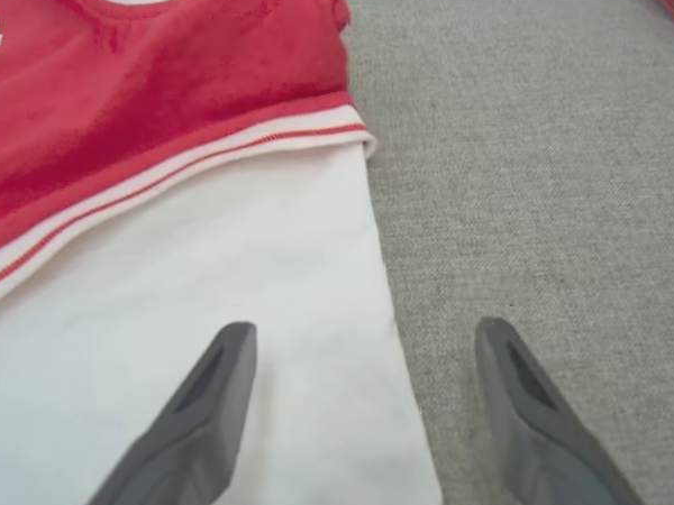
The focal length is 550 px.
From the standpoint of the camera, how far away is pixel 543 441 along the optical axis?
0.075 metres

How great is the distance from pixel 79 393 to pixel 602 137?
0.162m

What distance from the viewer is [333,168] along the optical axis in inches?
6.13

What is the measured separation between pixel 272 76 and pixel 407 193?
0.169 feet

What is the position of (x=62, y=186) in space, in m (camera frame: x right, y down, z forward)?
(-0.071, -0.017, 0.151)

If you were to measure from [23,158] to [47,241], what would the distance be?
0.026 meters

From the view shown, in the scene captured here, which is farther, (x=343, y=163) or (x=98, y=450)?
(x=343, y=163)

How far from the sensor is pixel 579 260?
13.6 centimetres

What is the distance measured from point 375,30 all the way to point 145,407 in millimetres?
168

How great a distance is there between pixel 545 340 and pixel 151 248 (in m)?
0.098

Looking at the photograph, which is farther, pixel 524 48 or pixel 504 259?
pixel 524 48

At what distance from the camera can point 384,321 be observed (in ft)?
0.407

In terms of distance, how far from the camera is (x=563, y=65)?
0.201m

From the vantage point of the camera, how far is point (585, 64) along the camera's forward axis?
20.0 cm

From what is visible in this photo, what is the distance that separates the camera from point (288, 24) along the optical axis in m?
0.165

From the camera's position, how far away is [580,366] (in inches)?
4.58

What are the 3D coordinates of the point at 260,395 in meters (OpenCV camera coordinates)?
(-0.016, 0.030, 0.115)

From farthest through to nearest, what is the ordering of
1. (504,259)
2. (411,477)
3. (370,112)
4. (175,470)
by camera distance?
(370,112) → (504,259) → (411,477) → (175,470)

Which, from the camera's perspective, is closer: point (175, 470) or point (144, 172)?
point (175, 470)

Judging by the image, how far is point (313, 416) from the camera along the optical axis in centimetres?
11.0

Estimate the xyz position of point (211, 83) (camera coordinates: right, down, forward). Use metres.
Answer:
(-0.034, -0.047, 0.163)

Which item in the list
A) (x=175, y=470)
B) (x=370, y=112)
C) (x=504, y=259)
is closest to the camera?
(x=175, y=470)

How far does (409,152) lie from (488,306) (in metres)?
0.060
